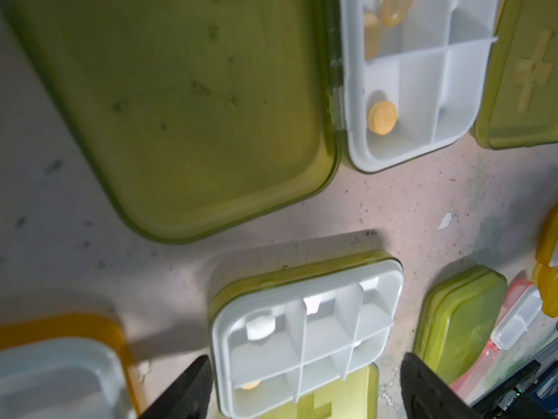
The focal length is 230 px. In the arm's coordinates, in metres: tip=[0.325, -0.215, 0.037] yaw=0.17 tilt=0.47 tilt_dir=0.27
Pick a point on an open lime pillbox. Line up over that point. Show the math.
Open lime pillbox: pixel (304, 326)
Where the gripper would land: (297, 340)
Error right in the image ~ 0.003 m
Error up in the image ~ 0.007 m
Image right, in the arm's axes = (cos(yaw), sin(yaw)) = (cos(0.17), sin(0.17)) = (0.986, 0.169)
Image up, in the arm's axes = (-sin(yaw), cos(yaw)) = (-0.169, 0.986)
Move = error right * image right + error up * image up = 0.003 * (0.986, 0.169) + 0.007 * (-0.169, 0.986) = (0.002, 0.007) m
Target = tip + move = (0.325, -0.215) + (0.002, 0.007) = (0.327, -0.208) m
Distance to move = sqrt(0.002**2 + 0.007**2) = 0.007 m
Lined up before moving (within 0.02 m)? 0.007 < 0.02, so yes
